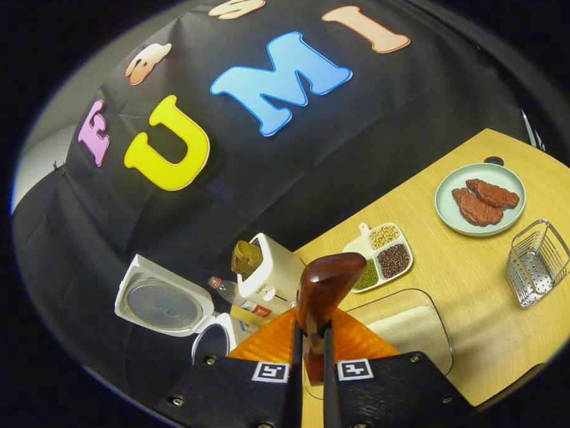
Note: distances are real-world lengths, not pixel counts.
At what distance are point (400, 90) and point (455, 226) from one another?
0.476m

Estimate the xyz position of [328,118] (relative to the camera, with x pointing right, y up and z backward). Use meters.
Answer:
(0.117, 0.314, -0.514)

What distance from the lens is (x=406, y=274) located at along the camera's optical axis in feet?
1.038

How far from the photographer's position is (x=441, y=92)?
37.1 cm

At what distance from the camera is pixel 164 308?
35.6 centimetres

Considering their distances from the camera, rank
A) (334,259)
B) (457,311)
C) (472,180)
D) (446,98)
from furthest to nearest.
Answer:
(446,98)
(472,180)
(457,311)
(334,259)

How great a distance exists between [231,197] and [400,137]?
0.571 metres

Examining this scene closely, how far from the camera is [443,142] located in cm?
46.3

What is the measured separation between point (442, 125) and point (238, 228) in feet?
2.608

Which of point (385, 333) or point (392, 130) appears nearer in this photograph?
point (385, 333)

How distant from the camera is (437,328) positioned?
179mm

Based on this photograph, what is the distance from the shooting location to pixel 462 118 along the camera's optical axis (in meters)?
0.393

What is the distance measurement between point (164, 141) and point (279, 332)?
673 mm

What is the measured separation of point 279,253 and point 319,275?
0.405 meters

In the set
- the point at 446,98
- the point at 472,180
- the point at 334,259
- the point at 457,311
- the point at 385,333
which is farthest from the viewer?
the point at 446,98

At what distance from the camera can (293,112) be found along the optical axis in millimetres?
515

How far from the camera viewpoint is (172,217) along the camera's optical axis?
2.163 feet

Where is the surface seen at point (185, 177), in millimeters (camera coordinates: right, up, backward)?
(-327, 134, -589)

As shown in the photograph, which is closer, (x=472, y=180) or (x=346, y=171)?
(x=472, y=180)

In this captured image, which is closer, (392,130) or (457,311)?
(457,311)

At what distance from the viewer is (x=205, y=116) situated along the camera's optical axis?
0.505 m

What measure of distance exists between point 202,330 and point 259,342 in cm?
45.4

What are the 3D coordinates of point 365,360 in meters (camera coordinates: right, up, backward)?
(0.031, -0.071, -0.058)
